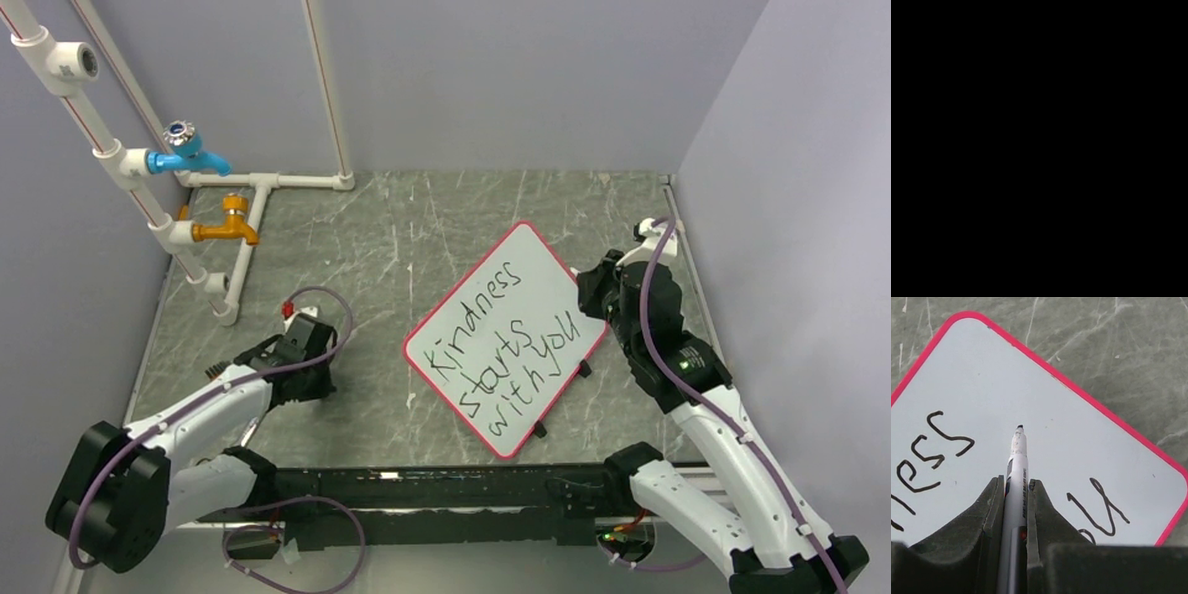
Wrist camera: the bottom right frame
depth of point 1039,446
Approx. 29.8 centimetres
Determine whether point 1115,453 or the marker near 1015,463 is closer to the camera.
The marker near 1015,463
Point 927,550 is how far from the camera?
Approx. 7.4 centimetres
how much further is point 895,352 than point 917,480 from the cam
Approx. 26.1 centimetres
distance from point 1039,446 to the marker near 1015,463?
Approx. 14.6 centimetres
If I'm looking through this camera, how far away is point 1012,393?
Approx. 29.2 centimetres
